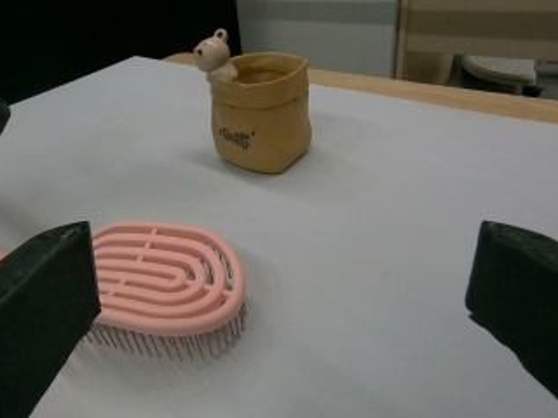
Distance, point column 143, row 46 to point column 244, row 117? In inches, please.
57.6 in

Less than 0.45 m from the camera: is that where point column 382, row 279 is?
yes

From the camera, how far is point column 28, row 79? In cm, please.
It's about 117.7 cm away.

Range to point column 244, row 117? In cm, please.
Roughly 28.3 cm.

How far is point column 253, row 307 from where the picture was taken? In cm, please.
It's roughly 20.9 cm from the lens.

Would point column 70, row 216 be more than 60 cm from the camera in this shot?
no

